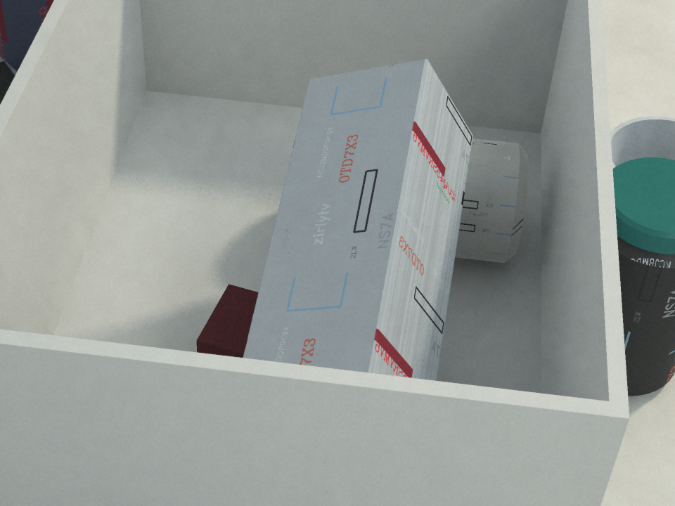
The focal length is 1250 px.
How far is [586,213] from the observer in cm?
61.8

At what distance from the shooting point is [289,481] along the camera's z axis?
1.785 ft

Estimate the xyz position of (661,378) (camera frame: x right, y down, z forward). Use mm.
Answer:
(184, 71, 709)

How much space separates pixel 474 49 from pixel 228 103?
0.593ft

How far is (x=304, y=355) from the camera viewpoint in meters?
0.583

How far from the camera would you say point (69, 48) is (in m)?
0.695

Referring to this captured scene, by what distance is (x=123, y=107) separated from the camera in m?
0.837

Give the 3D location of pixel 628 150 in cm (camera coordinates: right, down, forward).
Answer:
(18.0, -6.4, 77.1)

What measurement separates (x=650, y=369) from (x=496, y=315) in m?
0.102

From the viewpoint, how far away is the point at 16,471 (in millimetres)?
563

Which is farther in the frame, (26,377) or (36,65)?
(36,65)

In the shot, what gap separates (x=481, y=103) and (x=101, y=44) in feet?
0.888

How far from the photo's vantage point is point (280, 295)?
0.610 m

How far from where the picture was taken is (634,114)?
91.3cm

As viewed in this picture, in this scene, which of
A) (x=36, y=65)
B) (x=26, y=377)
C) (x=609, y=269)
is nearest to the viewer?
(x=26, y=377)

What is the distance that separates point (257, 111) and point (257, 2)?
0.085m

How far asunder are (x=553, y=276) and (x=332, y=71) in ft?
0.799

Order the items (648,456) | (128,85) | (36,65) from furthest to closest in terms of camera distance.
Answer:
(128,85)
(648,456)
(36,65)

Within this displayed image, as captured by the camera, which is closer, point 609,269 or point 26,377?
point 26,377

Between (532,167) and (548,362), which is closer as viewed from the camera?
(548,362)

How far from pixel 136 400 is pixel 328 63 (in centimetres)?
40.7

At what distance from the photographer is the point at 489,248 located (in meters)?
0.753

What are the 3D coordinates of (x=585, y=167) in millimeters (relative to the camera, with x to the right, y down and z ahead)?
(127, -44, 640)
